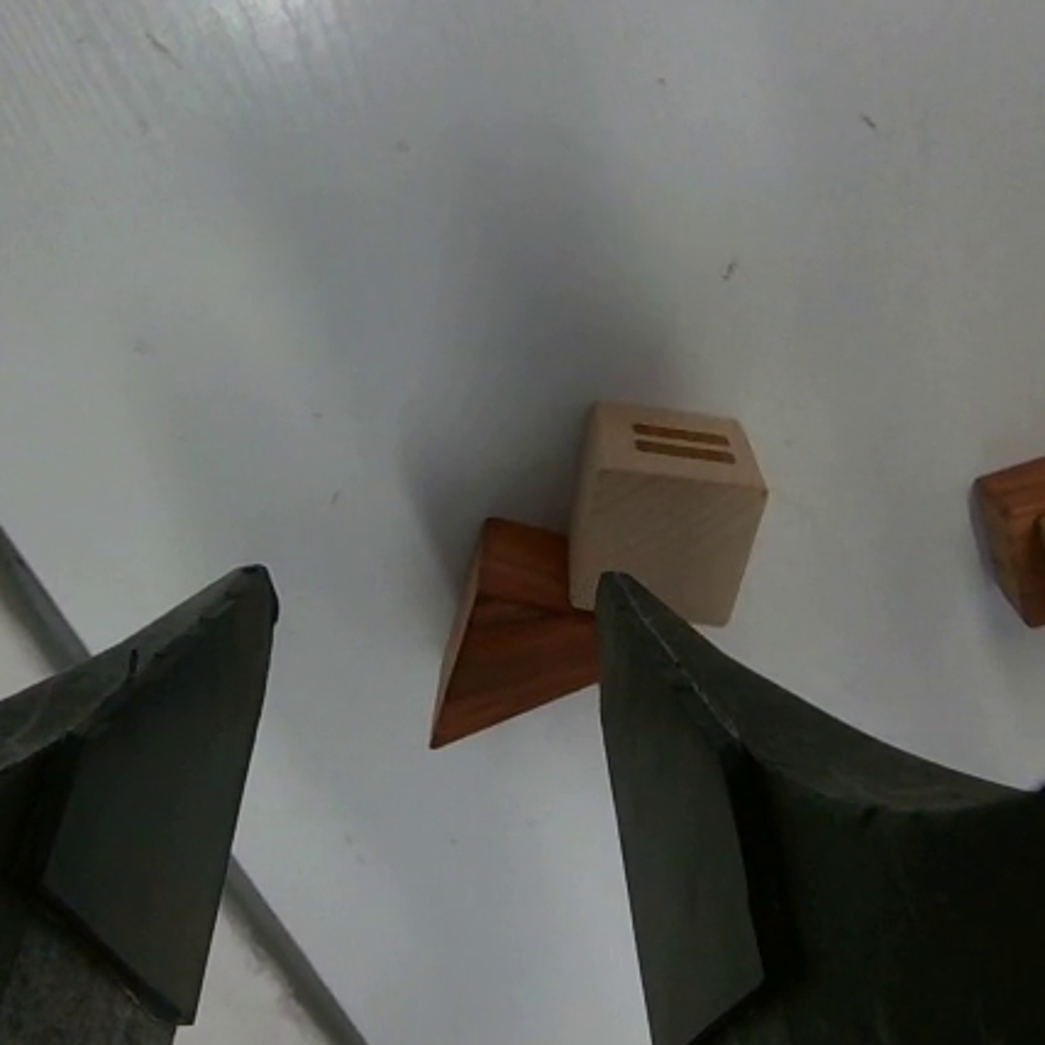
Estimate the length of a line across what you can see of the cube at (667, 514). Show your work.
Physical size ≈ 3.2 cm
Edges: (576, 502), (755, 527)
Size in the image = √((755 − 576)² + (527 − 502)²) = 181 px
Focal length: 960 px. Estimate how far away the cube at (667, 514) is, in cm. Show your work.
Distance from the camera = focal length × physical size / size in the image = 960 × 3.2 / 181 = 17.0 cm
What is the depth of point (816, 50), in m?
0.160
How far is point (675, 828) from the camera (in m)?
0.091
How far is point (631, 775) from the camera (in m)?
0.115
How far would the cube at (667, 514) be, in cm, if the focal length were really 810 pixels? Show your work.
Distance from the camera = focal length × physical size / size in the image = 810 × 3.2 / 181 = 14.3 cm
